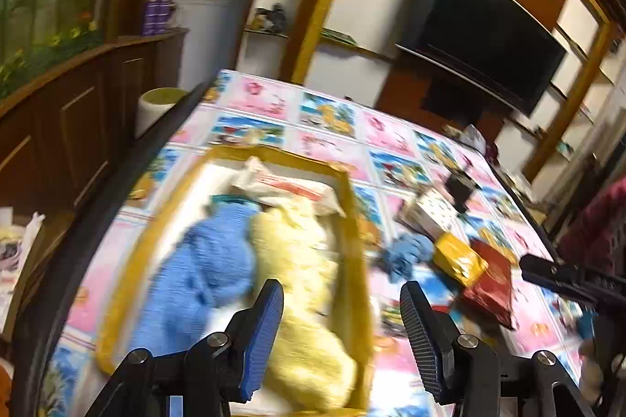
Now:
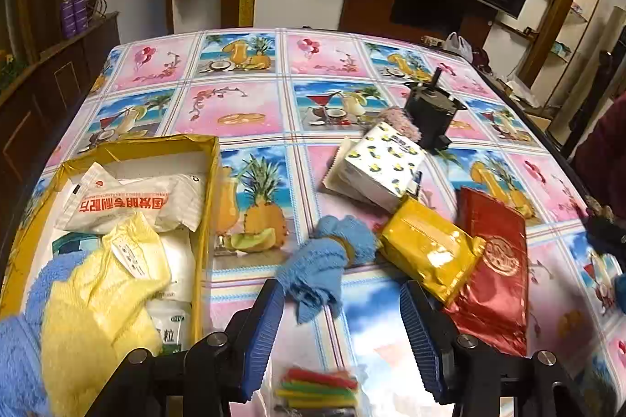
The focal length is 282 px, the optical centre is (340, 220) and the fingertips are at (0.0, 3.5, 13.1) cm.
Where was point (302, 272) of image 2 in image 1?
[401, 253]
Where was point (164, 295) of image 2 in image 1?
[318, 248]
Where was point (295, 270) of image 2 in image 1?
[399, 249]
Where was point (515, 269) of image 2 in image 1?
[505, 282]
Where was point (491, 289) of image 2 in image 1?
[491, 287]
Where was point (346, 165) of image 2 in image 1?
[416, 207]
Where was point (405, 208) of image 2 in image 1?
[447, 236]
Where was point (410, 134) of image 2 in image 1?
[448, 199]
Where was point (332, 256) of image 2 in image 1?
[416, 249]
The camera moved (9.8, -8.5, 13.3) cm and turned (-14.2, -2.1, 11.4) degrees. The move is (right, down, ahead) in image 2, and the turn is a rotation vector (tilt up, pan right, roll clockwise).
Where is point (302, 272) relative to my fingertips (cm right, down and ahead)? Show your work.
Same point in image 1: (401, 253)
Lens distortion: small
With the camera's turn undone = (401, 253) rotated by (14.2, 2.1, -11.4) degrees = (411, 169)
Parallax in x = 411 − 302 = 109 px
Pixels from centre = 411 − 340 = 71 px
Depth = (focal length × move right − pixels from centre × move ahead) ÷ parallax = (282 × 9.8 − 71 × 13.3) ÷ 109 = (2763.6 − 944.3) ÷ 109 = 1819.3 ÷ 109 = 16.7 cm
Right of the camera = (x − centre x) × depth ÷ focal length = (302 − 340) × 16.7 ÷ 282 = -2.3 cm
Down from the camera = (y − centre y) × depth ÷ focal length = (272 − 220) × 16.7 ÷ 282 = 3.1 cm
Offset = (right, down, depth) − fingertips = (-2.3, 3.1, 16.7) − (0.0, 3.5, 13.1) = (-2.3, -0.4, 3.6) cm
Would closing now pinch that exact spot? no
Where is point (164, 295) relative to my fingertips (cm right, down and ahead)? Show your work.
Same point in image 1: (318, 248)
Lens distortion: too large to triangulate
Depth by eye ≈ 15.0 cm
Right of the camera ≈ -11.3 cm
Down from the camera ≈ 4.8 cm
Offset = (right, down, depth) − fingertips = (-11.3, 4.8, 15.0) − (0.0, 3.5, 13.1) = (-11.3, 1.3, 1.9) cm
Would closing now pinch that exact spot? no
